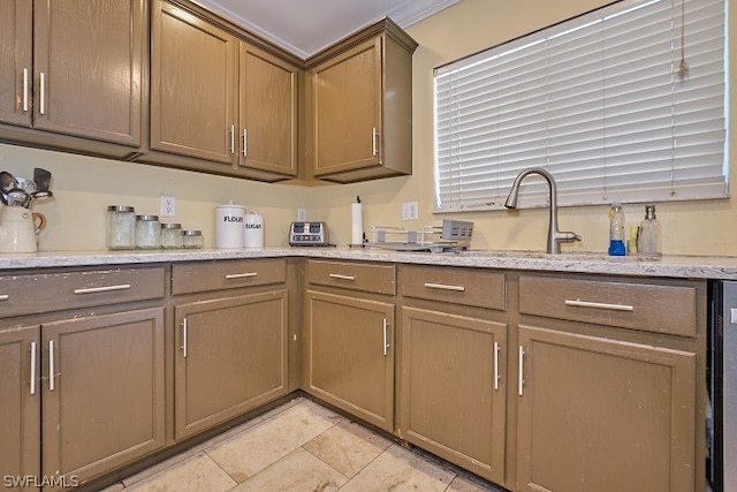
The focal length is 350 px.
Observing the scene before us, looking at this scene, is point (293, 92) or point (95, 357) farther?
point (293, 92)

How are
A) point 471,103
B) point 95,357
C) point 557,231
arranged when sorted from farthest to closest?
point 471,103 → point 557,231 → point 95,357

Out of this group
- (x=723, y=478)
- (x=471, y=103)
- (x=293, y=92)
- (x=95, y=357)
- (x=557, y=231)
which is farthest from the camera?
(x=293, y=92)

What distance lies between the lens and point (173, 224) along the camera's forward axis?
190 centimetres

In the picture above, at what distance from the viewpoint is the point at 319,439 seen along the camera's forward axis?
1649 millimetres

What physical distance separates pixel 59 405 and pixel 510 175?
209 cm

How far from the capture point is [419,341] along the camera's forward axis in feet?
4.77

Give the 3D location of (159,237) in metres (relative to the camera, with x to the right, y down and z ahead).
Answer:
(-1.14, -0.04, 1.90)

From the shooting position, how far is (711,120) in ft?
4.27

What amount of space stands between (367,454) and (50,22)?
221 centimetres

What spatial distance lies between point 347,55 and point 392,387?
1.86 metres

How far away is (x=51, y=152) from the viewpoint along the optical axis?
162 centimetres

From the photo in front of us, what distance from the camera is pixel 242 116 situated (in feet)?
6.61

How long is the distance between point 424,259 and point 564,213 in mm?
748

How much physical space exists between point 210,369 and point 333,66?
72.7 inches

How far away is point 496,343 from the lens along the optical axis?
1240mm

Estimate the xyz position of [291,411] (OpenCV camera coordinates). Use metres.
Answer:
(-0.42, 0.91, 1.90)

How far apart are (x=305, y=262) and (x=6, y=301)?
1152 millimetres

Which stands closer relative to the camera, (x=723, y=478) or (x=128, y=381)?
(x=723, y=478)

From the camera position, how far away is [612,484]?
1030 millimetres

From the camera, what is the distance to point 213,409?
1599 mm

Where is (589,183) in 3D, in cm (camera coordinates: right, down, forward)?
(99, -28, 156)

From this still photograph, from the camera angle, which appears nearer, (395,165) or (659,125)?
(659,125)
